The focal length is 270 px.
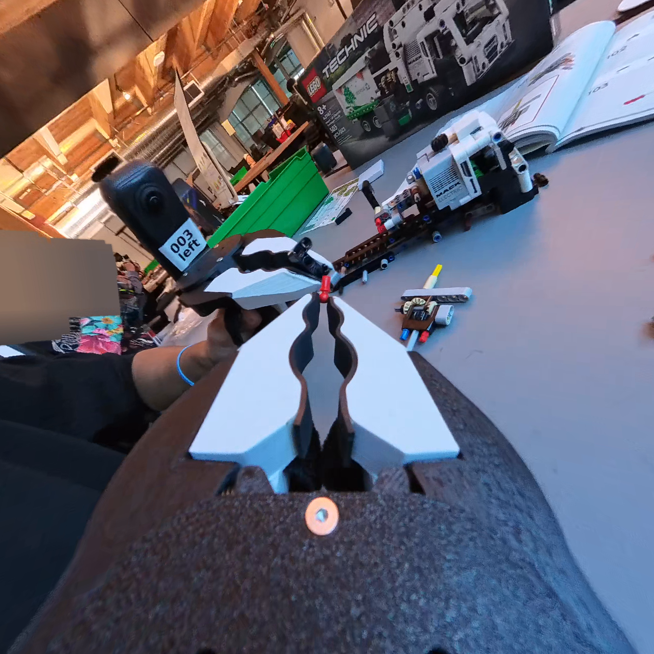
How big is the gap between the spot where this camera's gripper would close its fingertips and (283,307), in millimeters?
51

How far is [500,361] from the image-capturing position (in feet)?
0.517

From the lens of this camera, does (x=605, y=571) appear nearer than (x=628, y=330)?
Yes

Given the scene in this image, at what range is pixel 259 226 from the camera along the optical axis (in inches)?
21.50

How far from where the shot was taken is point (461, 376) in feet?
0.548

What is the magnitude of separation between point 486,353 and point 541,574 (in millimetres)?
137

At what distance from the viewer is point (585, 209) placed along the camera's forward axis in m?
0.182

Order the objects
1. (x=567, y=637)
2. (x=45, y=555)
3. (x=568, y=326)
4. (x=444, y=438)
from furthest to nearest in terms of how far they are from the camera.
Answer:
(x=45, y=555) > (x=568, y=326) > (x=444, y=438) > (x=567, y=637)

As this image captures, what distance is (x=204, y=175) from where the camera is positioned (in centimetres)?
127.3

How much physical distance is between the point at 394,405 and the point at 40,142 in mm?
6692

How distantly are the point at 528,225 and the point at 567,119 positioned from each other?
0.117m

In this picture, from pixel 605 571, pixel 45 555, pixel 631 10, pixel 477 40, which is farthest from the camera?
pixel 477 40

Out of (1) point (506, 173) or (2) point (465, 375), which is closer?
(2) point (465, 375)

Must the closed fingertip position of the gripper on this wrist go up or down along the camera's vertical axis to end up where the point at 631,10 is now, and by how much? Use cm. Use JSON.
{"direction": "up", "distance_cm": 32.4}

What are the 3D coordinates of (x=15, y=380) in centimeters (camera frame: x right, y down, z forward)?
(-33.0, 5.7, 29.1)

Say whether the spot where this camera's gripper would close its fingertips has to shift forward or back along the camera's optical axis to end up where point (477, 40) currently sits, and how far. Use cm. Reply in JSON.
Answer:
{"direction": "forward", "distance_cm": 21.7}

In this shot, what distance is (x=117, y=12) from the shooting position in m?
2.968

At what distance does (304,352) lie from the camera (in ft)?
0.339

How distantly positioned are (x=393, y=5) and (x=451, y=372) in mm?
515

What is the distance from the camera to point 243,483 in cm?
5.8

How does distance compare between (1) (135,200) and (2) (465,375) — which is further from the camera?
(1) (135,200)

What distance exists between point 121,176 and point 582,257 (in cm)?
30.3

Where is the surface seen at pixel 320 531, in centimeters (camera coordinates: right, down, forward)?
(-0.1, 3.7, 5.0)

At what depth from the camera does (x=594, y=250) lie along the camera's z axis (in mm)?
162

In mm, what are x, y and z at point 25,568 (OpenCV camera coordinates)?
(-173, 138, 157)

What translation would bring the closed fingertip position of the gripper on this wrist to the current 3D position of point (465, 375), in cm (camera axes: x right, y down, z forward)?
(8.4, 4.4, 1.3)

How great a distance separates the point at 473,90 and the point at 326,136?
472.2cm
